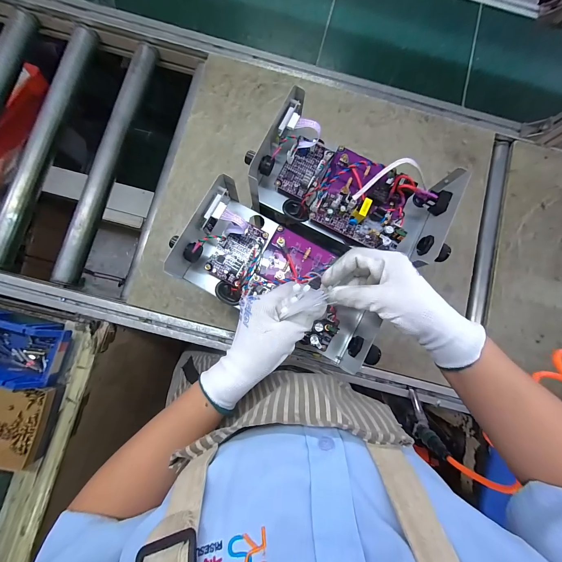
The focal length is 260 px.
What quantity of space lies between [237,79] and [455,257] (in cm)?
64.2

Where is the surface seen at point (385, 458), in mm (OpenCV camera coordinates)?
(81, 137, 202)

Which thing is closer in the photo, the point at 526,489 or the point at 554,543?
the point at 554,543

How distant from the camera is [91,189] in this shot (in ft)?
1.917

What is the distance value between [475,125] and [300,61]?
444 mm

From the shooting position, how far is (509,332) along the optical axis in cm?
56.8

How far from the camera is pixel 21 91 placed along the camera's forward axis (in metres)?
0.796

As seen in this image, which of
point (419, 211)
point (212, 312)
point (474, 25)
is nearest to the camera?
point (419, 211)

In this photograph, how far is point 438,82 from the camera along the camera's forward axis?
0.639 m

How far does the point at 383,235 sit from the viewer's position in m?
0.377

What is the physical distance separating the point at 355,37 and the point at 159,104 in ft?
4.078

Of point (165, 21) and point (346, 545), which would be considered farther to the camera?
point (165, 21)

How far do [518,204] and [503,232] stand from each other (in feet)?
0.270

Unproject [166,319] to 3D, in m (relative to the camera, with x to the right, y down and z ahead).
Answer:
(-0.233, 0.079, 0.530)

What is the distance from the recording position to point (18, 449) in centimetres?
46.6

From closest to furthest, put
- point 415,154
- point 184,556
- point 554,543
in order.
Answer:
1. point 184,556
2. point 554,543
3. point 415,154

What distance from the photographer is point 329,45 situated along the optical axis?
63.6 cm

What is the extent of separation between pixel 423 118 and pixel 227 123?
46.4 cm

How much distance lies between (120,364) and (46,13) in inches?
34.96

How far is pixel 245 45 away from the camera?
0.646 m

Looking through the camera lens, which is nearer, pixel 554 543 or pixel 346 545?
pixel 346 545

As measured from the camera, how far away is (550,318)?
57.7 centimetres

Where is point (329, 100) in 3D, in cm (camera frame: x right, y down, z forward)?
(11.2, -41.9, 60.5)
